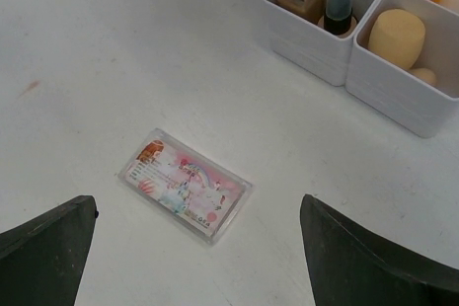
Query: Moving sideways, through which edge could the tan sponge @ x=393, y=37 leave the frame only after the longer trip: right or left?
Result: left
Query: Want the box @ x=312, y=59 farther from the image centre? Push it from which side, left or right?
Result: left
